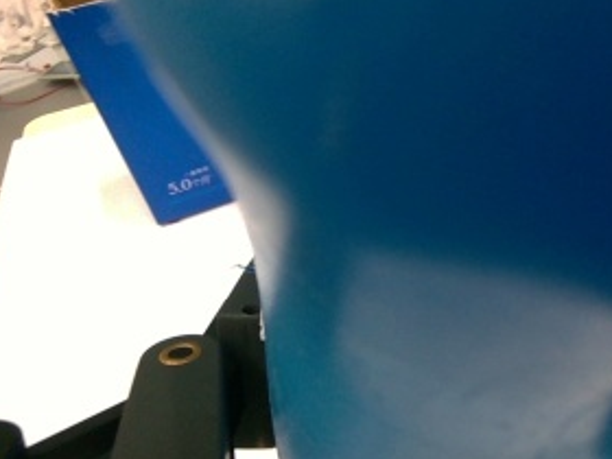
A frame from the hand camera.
Input: How far is the blue box at (154, 123) away from pixel (140, 97) in centimeters?
Output: about 2.0 centimetres
